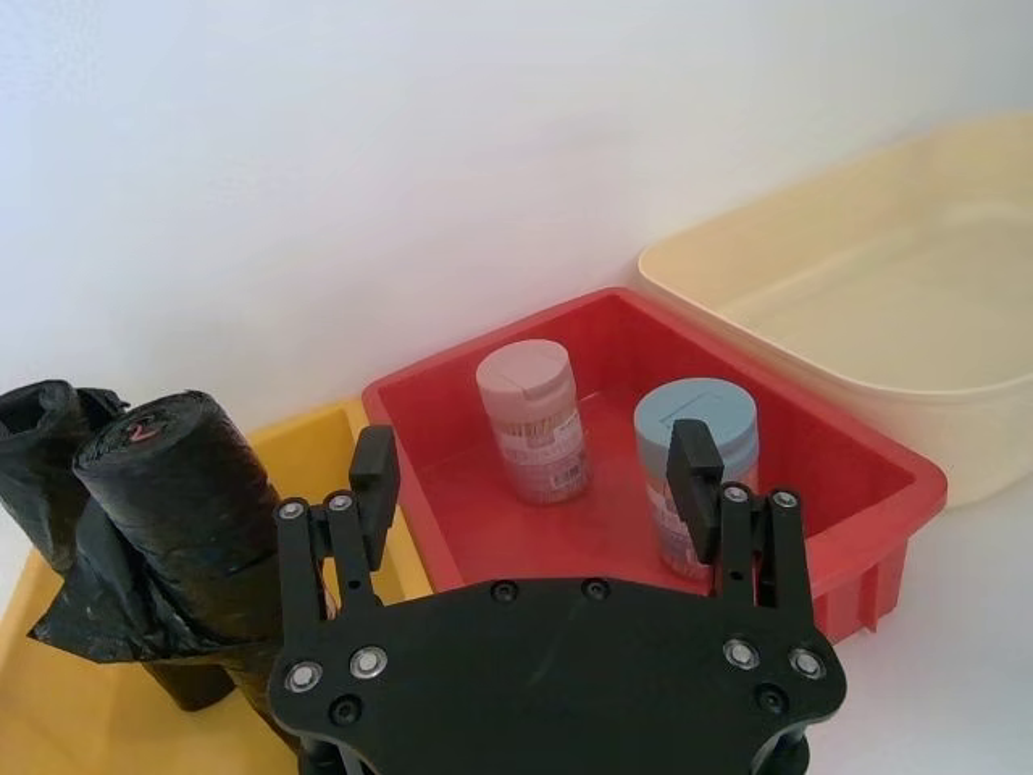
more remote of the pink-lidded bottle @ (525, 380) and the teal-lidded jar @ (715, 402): The pink-lidded bottle
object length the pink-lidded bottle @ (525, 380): 9.3 centimeters
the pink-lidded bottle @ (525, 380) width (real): 4.5 centimeters
